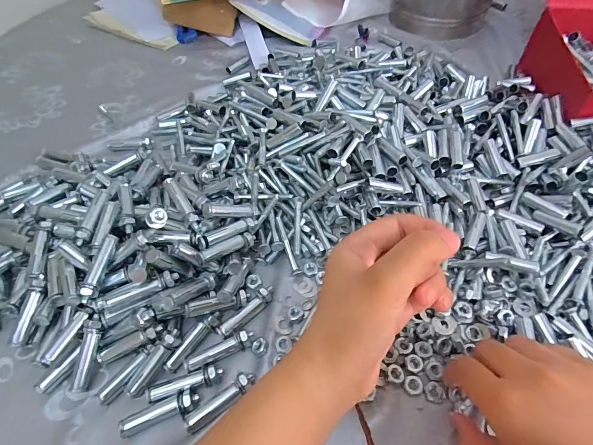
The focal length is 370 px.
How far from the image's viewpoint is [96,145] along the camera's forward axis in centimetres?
43.1

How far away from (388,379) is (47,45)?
683mm

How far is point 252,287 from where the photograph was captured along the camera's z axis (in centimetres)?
31.9

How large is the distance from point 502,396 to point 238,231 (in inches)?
8.70

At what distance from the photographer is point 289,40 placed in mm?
552

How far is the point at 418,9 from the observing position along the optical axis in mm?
548

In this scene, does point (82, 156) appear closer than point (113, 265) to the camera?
No

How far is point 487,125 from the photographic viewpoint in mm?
402

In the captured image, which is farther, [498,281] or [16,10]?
[16,10]

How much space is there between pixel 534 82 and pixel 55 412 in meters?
0.59

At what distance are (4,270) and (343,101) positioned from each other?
0.36m

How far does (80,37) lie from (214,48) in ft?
0.73

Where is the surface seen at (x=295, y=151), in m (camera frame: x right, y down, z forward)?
(-0.001, -0.071, 0.368)

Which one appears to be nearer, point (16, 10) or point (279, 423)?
point (279, 423)

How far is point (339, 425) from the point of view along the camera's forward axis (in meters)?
0.25

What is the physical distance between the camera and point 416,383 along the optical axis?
265mm

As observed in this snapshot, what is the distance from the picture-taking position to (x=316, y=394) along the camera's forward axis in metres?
0.19

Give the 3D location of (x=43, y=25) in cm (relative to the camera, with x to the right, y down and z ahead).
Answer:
(-42.9, -33.3, 62.2)

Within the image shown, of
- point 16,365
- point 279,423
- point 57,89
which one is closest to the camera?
point 279,423

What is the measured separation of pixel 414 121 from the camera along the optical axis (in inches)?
15.40

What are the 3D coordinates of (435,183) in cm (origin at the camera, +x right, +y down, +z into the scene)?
(13.4, -3.8, 35.4)

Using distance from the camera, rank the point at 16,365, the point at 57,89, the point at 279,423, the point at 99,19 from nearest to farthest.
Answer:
the point at 279,423 → the point at 16,365 → the point at 57,89 → the point at 99,19

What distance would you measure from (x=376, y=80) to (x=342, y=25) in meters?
0.20
